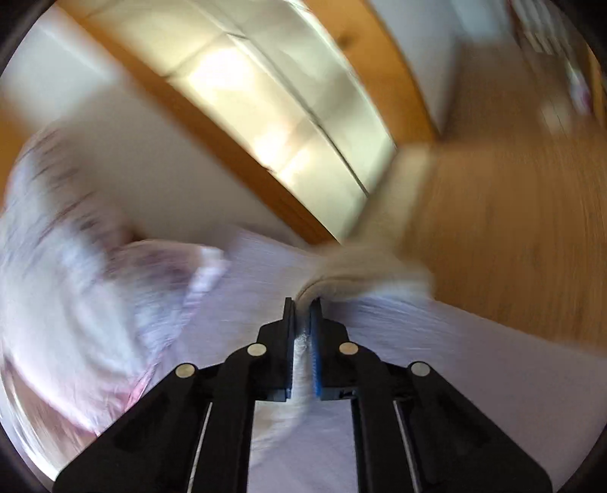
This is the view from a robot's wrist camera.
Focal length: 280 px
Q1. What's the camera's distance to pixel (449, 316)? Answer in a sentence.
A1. The distance between the lens and pixel (449, 316) is 12.9 centimetres.

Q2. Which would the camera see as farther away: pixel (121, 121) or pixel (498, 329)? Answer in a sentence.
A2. Out of pixel (121, 121) and pixel (498, 329), the one further from the camera is pixel (121, 121).

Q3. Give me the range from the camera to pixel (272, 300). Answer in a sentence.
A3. The depth at pixel (272, 300) is 22.6 centimetres.

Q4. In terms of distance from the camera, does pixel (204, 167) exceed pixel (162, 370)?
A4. yes

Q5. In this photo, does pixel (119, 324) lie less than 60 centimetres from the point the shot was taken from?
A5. yes

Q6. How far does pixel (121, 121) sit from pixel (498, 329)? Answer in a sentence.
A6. The direct distance between pixel (498, 329) and pixel (121, 121) works out to 54.7 centimetres.

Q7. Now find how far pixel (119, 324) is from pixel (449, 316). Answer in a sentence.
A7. The 3D distance between pixel (449, 316) and pixel (119, 324) comes to 34.2 centimetres.

